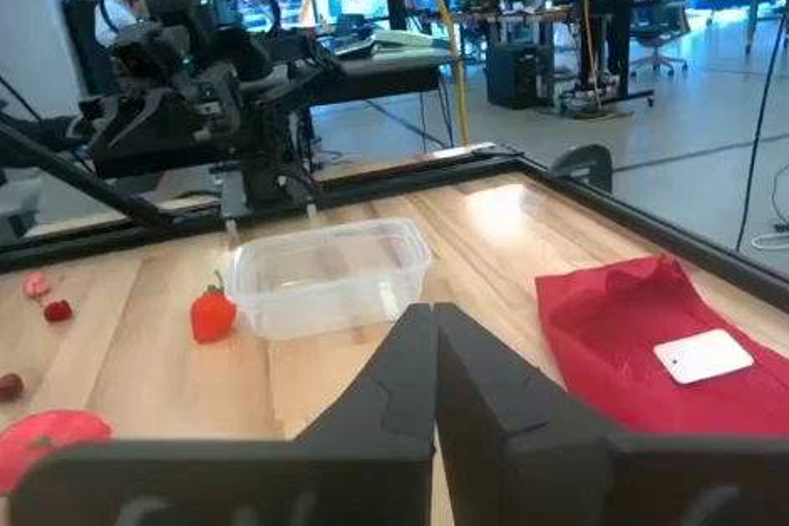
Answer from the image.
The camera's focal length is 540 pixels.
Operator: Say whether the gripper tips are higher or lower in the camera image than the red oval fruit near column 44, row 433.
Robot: higher
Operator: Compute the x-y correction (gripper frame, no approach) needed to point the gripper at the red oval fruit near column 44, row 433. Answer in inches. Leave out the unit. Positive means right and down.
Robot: [-8.3, 6.7]
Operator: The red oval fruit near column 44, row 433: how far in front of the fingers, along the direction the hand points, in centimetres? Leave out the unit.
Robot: 15.9
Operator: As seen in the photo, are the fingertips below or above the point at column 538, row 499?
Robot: above
